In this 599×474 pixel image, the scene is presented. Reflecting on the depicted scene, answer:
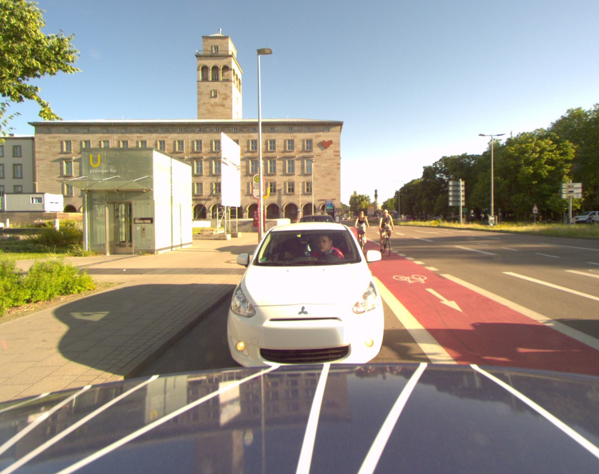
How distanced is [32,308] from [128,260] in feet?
20.8

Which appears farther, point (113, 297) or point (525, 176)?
point (525, 176)

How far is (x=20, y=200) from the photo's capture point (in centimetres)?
4860

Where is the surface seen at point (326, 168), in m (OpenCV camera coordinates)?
(5.40, -13.48, 55.02)

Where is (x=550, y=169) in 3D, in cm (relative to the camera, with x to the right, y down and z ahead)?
(4378, -1160, 4505)

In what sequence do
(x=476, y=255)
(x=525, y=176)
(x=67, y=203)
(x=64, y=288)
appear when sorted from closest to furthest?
1. (x=64, y=288)
2. (x=476, y=255)
3. (x=525, y=176)
4. (x=67, y=203)

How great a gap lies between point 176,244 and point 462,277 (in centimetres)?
1191

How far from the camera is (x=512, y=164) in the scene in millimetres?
47809

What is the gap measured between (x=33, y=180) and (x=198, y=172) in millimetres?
33416

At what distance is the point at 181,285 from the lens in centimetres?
724

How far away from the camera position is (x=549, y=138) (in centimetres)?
4633

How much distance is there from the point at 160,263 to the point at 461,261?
10.5 meters

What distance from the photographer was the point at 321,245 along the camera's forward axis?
14.5 ft

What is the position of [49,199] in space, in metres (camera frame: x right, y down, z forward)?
(-38.73, -6.05, 48.70)

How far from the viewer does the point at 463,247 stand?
13.0 meters

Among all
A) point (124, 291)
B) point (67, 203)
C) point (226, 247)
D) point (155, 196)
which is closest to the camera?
point (124, 291)

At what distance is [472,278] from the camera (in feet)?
23.2

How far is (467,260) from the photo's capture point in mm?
9564

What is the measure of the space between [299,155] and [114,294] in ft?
170

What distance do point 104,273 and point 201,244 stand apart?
8.56m

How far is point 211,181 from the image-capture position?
57055 mm

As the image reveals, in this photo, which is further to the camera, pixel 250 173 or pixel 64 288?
pixel 250 173
